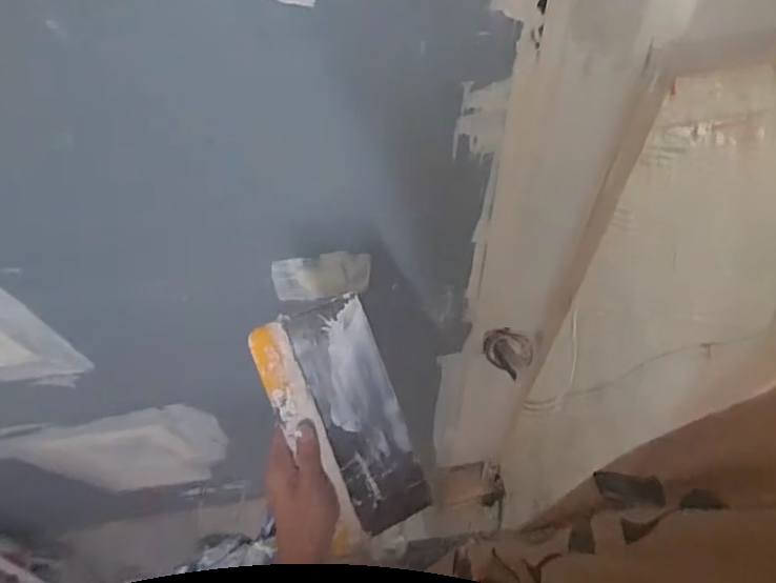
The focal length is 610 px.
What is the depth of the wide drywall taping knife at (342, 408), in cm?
62.8
